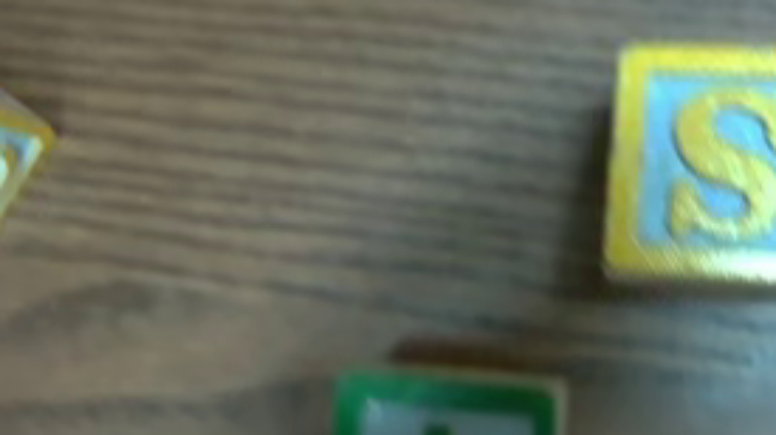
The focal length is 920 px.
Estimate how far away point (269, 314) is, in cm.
15.8
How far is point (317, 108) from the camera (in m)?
0.163
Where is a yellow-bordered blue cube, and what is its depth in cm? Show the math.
Pixel: (735, 114)
Endpoints: (728, 281), (736, 47)
Size in pixels = sqrt((736 - 728)^2 + (281 - 47)^2) = 234 px
Physical size: about 3.0 cm
Distance = focal length * physical size / size in pixels = 920 * 3.0 / 234 = 11.8 cm
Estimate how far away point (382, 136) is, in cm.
15.9
